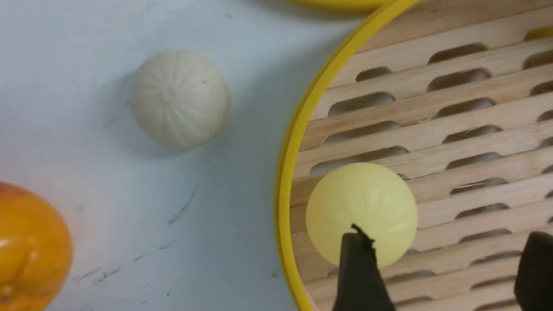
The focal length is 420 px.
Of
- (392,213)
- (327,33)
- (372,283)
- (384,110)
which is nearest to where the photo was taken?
(372,283)

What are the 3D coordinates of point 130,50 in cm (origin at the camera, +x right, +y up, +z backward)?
(-8.2, 5.9, -23.8)

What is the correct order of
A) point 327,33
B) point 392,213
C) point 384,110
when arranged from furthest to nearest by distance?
point 327,33, point 384,110, point 392,213

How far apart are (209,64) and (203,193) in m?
0.077

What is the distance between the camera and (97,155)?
246 millimetres

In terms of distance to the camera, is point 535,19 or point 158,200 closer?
point 535,19

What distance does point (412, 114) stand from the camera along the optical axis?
0.211 m

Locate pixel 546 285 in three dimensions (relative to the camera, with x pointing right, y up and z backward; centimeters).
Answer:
(6.2, -3.0, -9.7)

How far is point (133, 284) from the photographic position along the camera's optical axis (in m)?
0.255

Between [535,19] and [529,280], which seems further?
[535,19]

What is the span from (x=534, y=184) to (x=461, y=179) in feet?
0.125

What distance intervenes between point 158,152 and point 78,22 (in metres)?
0.083

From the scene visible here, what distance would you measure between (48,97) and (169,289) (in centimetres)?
13.2

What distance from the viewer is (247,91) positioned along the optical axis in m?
0.241

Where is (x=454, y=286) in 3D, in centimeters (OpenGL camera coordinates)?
(9.4, -6.9, -22.2)

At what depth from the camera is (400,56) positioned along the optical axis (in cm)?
20.5

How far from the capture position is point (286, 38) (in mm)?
237

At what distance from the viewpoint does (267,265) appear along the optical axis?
253 mm

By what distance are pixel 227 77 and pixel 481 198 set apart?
15.2 centimetres

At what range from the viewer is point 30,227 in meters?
0.202

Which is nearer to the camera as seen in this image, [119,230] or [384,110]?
[384,110]

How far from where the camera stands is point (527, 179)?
0.217 metres

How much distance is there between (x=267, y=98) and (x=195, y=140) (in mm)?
50
